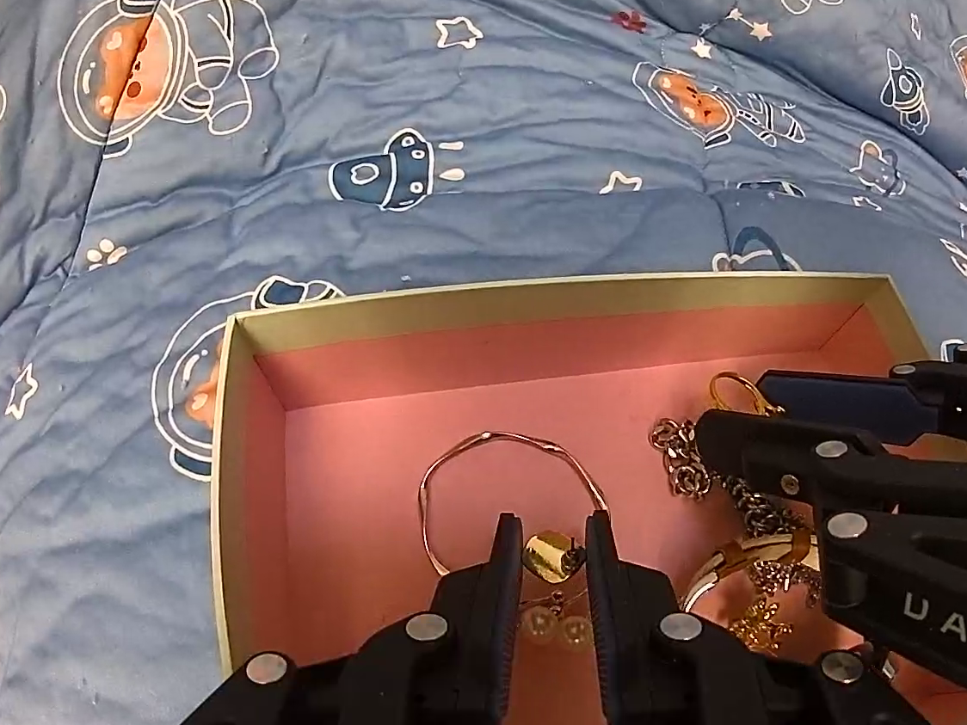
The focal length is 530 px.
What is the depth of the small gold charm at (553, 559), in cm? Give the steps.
Physical size ≈ 1.3 cm
Edges: (553, 531), (553, 584)
Size in pixels = 584 − 531 = 53 px
Distance from the camera = focal length × physical size / size in pixels = 530 × 1.3 / 53 = 13.0 cm
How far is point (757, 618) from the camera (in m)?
0.138
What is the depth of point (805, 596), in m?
0.143
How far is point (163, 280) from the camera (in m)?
0.159
